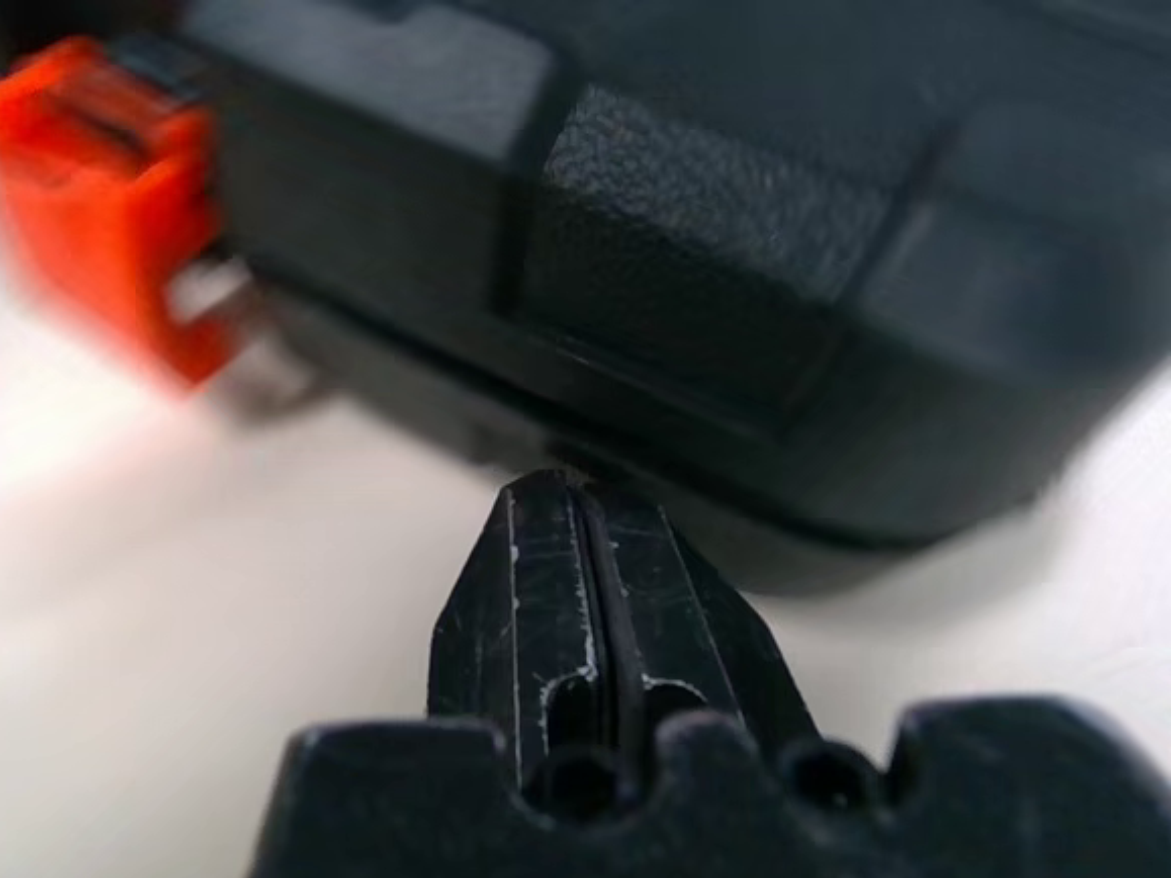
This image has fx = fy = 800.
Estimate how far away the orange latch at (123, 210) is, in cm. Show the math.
Physical size ≈ 4.4 cm
Endpoints: (41, 55), (210, 373)
Size in pixels = sqrt((210 - 41)^2 + (373 - 55)^2) = 360 px
Depth = focal length * physical size / size in pixels = 800 * 4.4 / 360 = 9.8 cm
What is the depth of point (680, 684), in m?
0.062
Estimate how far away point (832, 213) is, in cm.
6.7
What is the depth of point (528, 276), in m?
0.077
